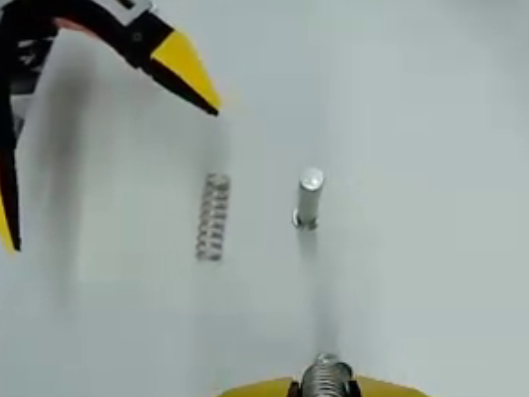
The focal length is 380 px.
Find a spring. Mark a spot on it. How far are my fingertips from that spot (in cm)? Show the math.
Where the fingertips would meet: pixel (321, 390), depth ≈ 12.5 cm
Spring: pixel (216, 189), depth ≈ 23.7 cm
Ahead = object depth - fingertip depth = 23.7 - 12.5 = 11.2 cm
Right of the fingertips ≈ -6.3 cm
Down from the fingertips ≈ -7.8 cm
Straight-line distance = √(ahead² + right² + down²) = √(11.2² + (-6.3)² + (-7.8)²) = 15.0 cm
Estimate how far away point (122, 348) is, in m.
0.20
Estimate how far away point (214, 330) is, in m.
0.21
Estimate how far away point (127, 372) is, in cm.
19.5
